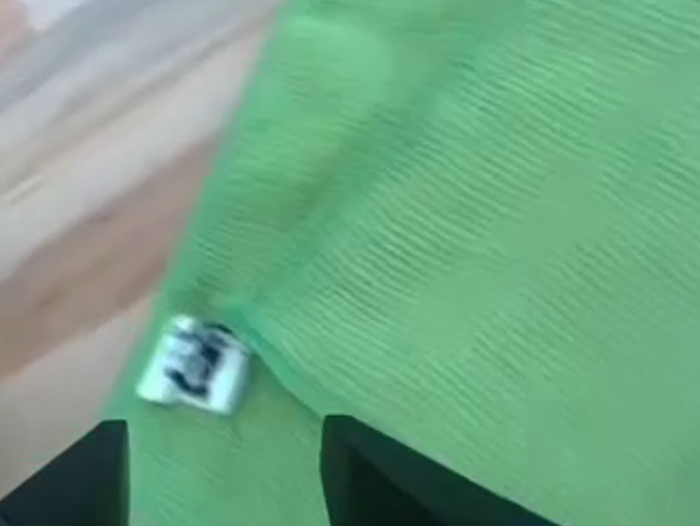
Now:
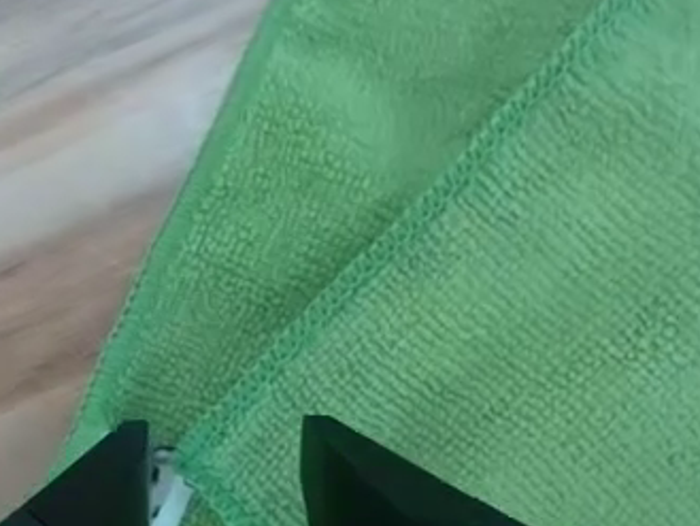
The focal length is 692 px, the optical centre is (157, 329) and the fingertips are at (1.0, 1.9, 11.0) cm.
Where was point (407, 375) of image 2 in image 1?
[419, 238]
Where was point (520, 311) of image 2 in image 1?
[510, 172]
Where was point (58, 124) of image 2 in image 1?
[140, 106]
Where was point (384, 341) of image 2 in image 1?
[397, 214]
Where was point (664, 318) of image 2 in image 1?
[644, 155]
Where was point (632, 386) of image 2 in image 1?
[625, 216]
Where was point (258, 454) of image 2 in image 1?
[302, 321]
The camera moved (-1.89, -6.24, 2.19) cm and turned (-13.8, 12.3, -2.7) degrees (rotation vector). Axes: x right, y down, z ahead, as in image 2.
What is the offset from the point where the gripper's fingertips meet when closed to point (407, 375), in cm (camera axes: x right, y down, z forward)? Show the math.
Match in image 1: (419, 238)
Lens distortion: small
Corrected for the turn = (419, 238) rotated by (13.8, -12.3, 2.7) degrees = (277, 79)
Shift in y = 79 − 375 = -296 px
Pixels from centre = 79 − 329 = -250 px
Depth = (focal length × move down − pixels from centre × move ahead) / shift = (692 × (-6.24) − (-250) × 2.19) / (-296) = (-4318.08 − (-547.5)) / (-296) = -3770.58 / (-296) = 12.7 cm
Right of the camera = (x − centre x) × depth / focal length = (407 − 157) × 12.7 / 692 = 4.6 cm
Down from the camera = (y − centre y) × depth / focal length = (375 − 329) × 12.7 / 692 = 0.8 cm
From the fingertips = (right, down, depth) − fingertips = (4.6, 0.8, 12.7) − (1.0, 1.9, 11.0) = (3.6, -1.1, 1.7) cm
Between the fingers? no
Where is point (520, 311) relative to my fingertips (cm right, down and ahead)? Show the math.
Match in image 1: (510, 172)
Lens distortion: small
Corrected for the turn = (510, 172) rotated by (13.8, -12.3, 2.7) degrees = (369, 19)
Shift in y = 19 − 311 = -292 px
Pixels from centre = 19 − 329 = -310 px
Depth = (focal length × move down − pixels from centre × move ahead) / shift = (692 × (-6.24) − (-310) × 2.19) / (-292) = (-4318.08 − (-678.9)) / (-292) = -3639.18 / (-292) = 12.5 cm
Right of the camera = (x − centre x) × depth / focal length = (520 − 157) × 12.5 / 692 = 6.6 cm
Down from the camera = (y − centre y) × depth / focal length = (311 − 329) × 12.5 / 692 = -0.3 cm
From the fingertips = (right, down, depth) − fingertips = (6.6, -0.3, 12.5) − (1.0, 1.9, 11.0) = (5.6, -2.2, 1.5) cm
Between the fingers? no
